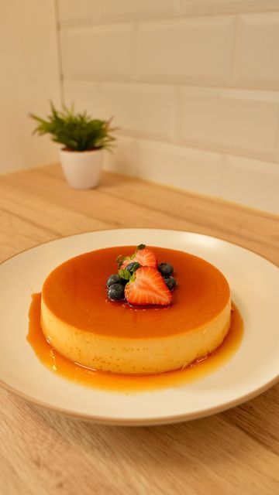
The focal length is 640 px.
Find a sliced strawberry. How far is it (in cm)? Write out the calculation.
Pixel: (147, 288)
Opposite edges: (128, 282), (171, 295)
Span in the image = √((171 - 128)² + (295 - 282)²) = 45 px
Physical span ≈ 4.3 cm
Depth = focal length · physical span / span in the image = 640 · 4.3 / 45 = 61.2 cm
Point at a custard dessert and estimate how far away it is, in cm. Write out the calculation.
Pixel: (132, 320)
Opposite edges: (41, 311), (230, 311)
Span in the image = 230 - 41 = 189 px
Physical span ≈ 17.8 cm
Depth = focal length · physical span / span in the image = 640 · 17.8 / 189 = 60.3 cm
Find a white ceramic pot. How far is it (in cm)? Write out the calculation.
Pixel: (82, 167)
Opposite edges: (60, 159), (99, 174)
Span in the image = √((99 - 60)² + (174 - 159)²) = 42 px
Physical span ≈ 6.8 cm
Depth = focal length · physical span / span in the image = 640 · 6.8 / 42 = 103.6 cm
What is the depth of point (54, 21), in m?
1.22
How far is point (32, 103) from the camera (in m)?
1.25
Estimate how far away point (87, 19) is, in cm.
114.5
